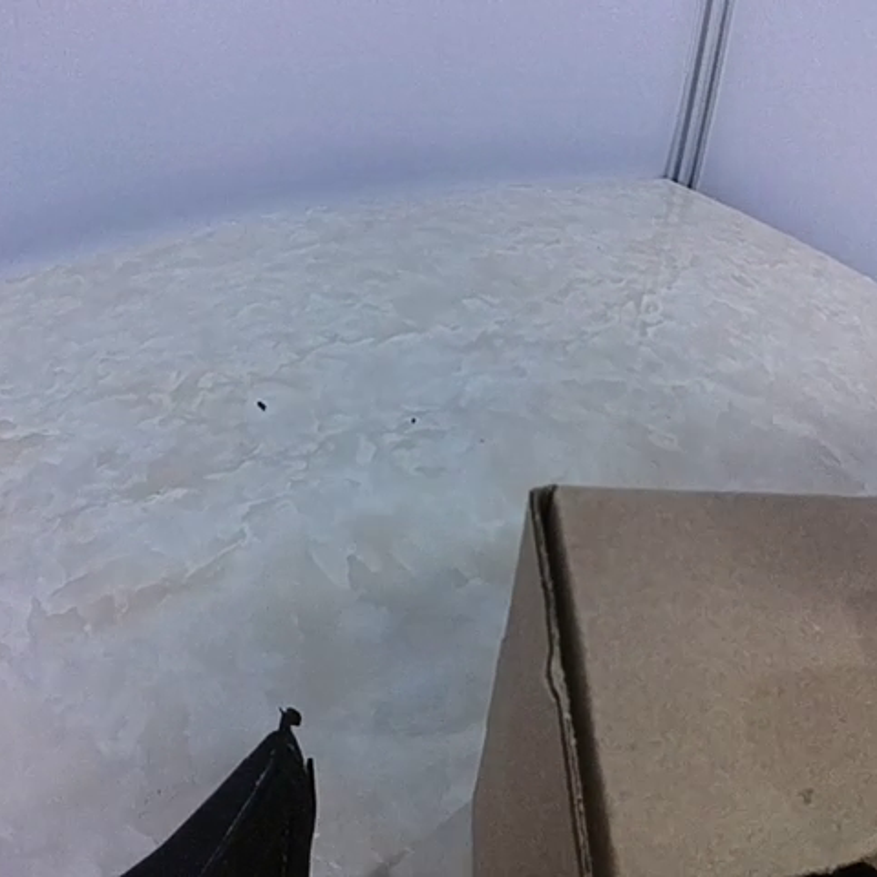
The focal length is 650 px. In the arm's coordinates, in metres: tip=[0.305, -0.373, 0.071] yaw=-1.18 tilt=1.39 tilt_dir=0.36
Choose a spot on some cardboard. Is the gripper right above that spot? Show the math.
Cardboard: at (755, 686)
Spot straight below the gripper: (490, 759)
Error right in the picture: about 0.026 m
Error up in the picture: about -0.010 m, ignoring height (the point only appears above the landing spot because of the viewpoint)
Picture right, in the arm's axes = (cos(yaw), sin(yaw)) = (cos(-1.18), sin(-1.18)) = (0.381, -0.925)
Picture up, in the arm's axes = (-sin(yaw), cos(yaw)) = (0.925, 0.381)
Move = error right * picture right + error up * picture up = 0.026 * (0.381, -0.925) + (-0.010) * (0.925, 0.381) = (0.001, -0.028) m
New position = tip + move = (0.305, -0.373) + (0.001, -0.028) = (0.306, -0.401) m
Distance to move = sqrt(0.001^2 + (-0.028)^2) = 0.028 m
Lined up (within 0.02 m)? 0.028 >= 0.02, so no
